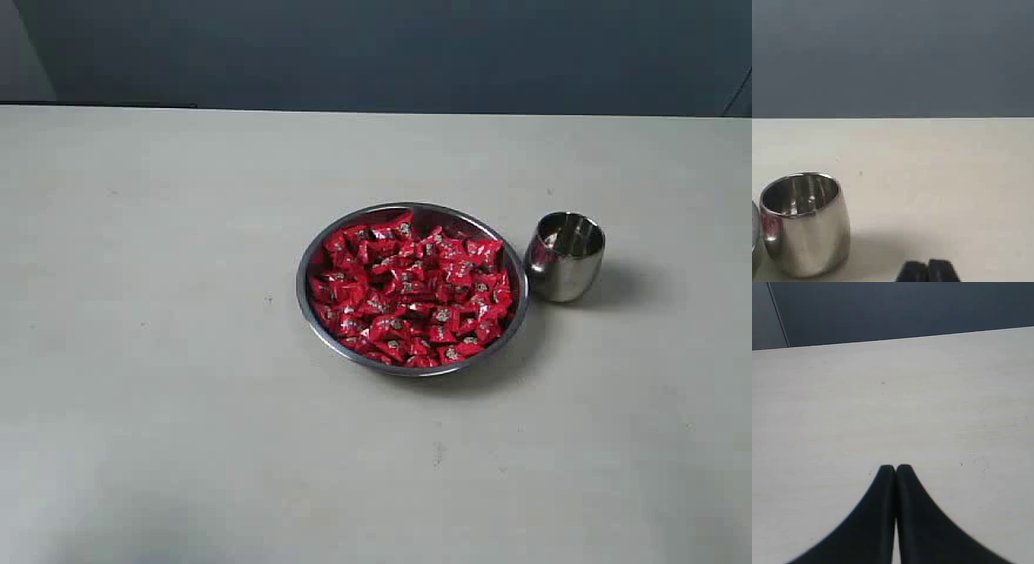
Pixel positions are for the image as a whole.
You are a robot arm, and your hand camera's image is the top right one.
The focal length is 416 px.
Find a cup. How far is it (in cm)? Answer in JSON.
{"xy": [806, 224], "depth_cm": 33.5}
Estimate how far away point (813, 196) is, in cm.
39.1
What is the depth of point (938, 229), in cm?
43.8
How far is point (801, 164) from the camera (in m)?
0.552
